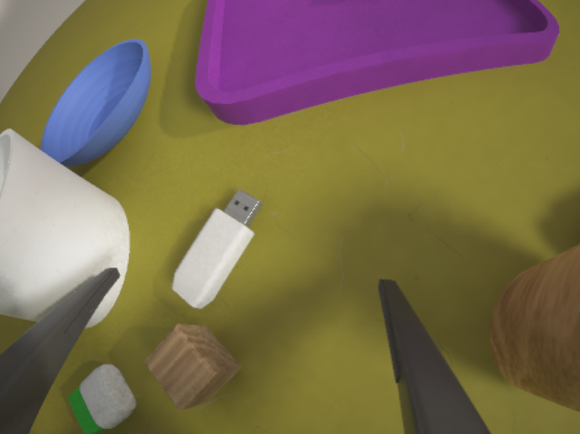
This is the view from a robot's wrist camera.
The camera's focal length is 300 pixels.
Input: How far across, left or right, is the mug at x=33, y=234 from the jaws? Give it in centimeters.
Output: 7.8 cm left
Input: left/right + up/down from the gripper axis to the plug at x=102, y=400
Give it in centimeters.
Output: 6.7 cm left and 5.3 cm down
Input: Does the tray at x=350, y=22 appear on the left or right relative to the tool tip?
Output: right
Input: How far are the fingers' ends from the cube at x=191, y=365? Give it in centimeters.
Output: 3.3 cm
Input: Work out where to send the fingers, relative to themselves, to reach the bowl at x=98, y=103. Give it in centimeters.
Output: 14.5 cm left, 5.6 cm up and 11.9 cm forward
Input: What forward advance puts the fingertips level with the plug at x=216, y=251? Give it in centimeters.
Output: 1.8 cm
Input: 20 cm forward along the gripper axis — would that still leave it short of the tray at x=350, y=22? (Y/N)
Output: N
